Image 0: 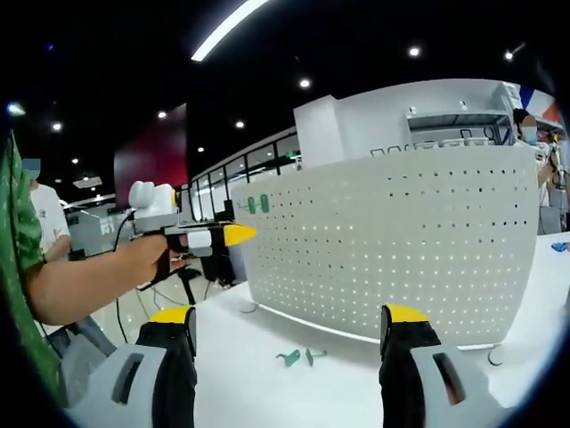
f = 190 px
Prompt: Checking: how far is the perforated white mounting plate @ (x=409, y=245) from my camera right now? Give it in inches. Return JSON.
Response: {"value_in": 10.1}

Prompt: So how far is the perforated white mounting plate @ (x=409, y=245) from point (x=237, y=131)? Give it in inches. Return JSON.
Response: {"value_in": 177.0}

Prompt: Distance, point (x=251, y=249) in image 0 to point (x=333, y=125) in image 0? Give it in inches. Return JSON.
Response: {"value_in": 98.5}

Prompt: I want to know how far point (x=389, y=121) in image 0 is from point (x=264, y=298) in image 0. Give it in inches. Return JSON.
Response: {"value_in": 108.1}

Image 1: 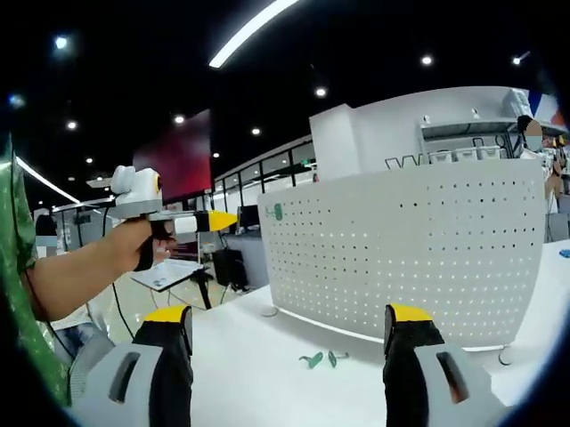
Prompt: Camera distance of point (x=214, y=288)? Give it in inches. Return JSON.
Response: {"value_in": 103.5}

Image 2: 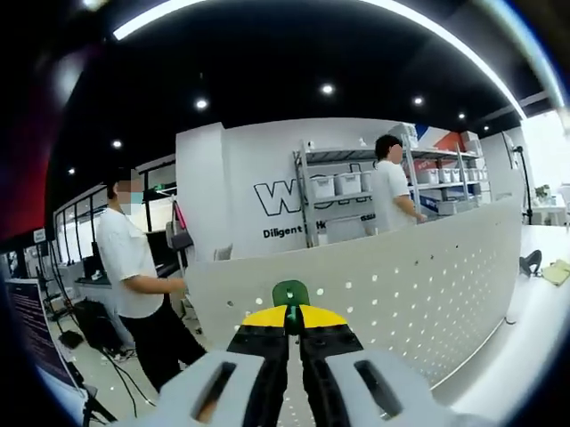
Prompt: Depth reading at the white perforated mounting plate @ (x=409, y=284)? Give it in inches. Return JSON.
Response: {"value_in": 6.1}

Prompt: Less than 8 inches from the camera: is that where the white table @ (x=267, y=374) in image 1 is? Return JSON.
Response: {"value": false}

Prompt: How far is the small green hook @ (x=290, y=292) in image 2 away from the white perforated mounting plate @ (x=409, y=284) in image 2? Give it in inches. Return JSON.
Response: {"value_in": 5.1}

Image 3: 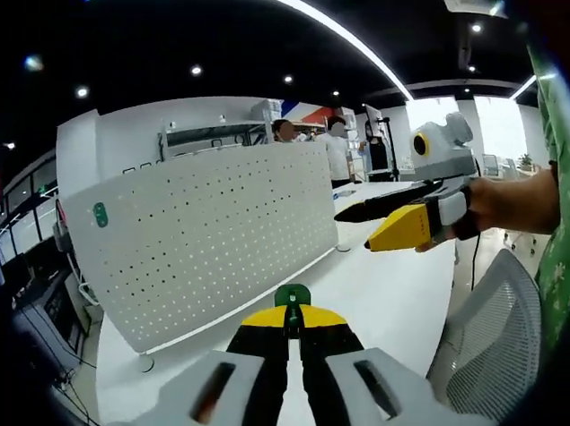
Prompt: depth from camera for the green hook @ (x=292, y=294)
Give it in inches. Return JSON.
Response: {"value_in": 4.8}

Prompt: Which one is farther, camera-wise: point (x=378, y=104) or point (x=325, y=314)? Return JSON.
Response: {"value": "point (x=378, y=104)"}

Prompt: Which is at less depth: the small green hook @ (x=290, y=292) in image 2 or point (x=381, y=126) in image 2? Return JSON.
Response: {"value": "small green hook @ (x=290, y=292) in image 2"}

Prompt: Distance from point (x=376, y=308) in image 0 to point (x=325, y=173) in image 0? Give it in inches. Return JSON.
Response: {"value_in": 10.8}

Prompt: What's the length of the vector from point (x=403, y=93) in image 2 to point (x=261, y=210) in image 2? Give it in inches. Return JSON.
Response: {"value_in": 123.9}

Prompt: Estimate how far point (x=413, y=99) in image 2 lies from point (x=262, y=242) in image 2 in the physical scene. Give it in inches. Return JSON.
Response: {"value_in": 143.2}

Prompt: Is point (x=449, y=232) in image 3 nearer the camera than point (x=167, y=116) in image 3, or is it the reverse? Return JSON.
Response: {"value": "point (x=449, y=232) in image 3"}

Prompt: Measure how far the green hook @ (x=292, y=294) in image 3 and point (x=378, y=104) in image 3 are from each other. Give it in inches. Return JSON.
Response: {"value_in": 245.1}

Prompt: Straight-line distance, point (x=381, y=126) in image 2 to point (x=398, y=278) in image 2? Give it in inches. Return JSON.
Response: {"value_in": 134.8}

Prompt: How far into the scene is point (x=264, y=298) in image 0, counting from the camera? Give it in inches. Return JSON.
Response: {"value_in": 20.9}

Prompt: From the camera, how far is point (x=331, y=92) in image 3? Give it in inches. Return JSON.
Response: {"value_in": 155.7}

